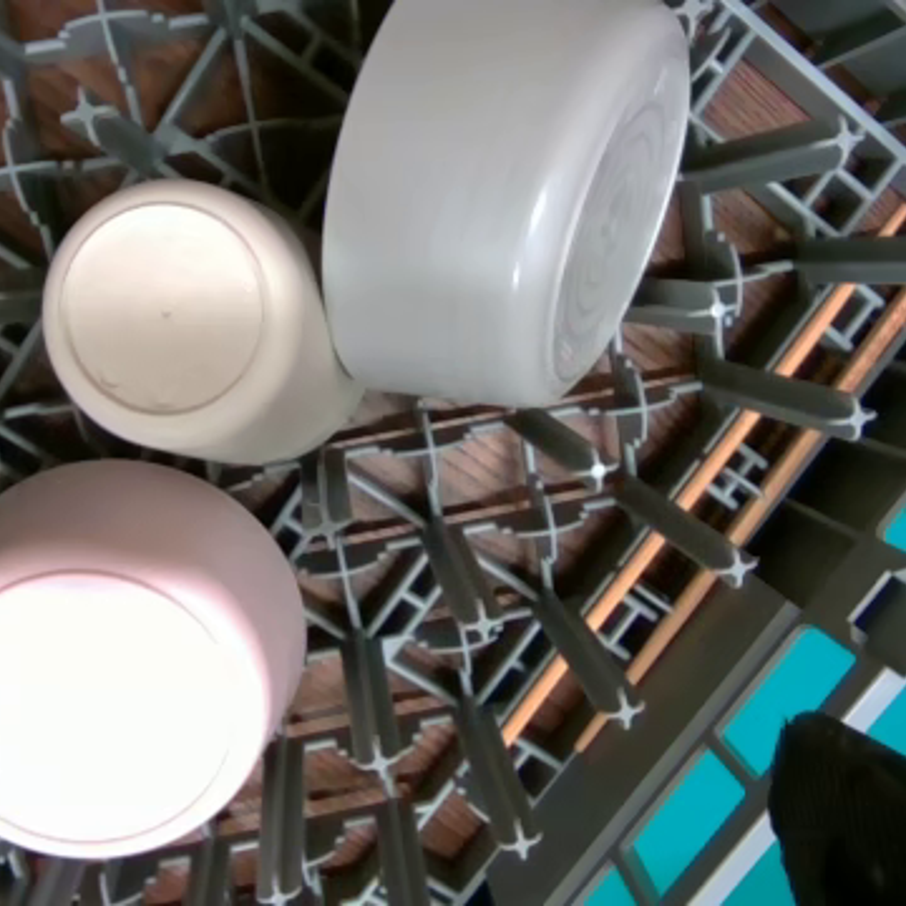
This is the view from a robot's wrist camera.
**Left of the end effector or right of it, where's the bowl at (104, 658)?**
left

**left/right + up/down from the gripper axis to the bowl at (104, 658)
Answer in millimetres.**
73 mm to the left / 70 mm down

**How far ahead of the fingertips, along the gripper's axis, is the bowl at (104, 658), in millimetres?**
about 98 mm

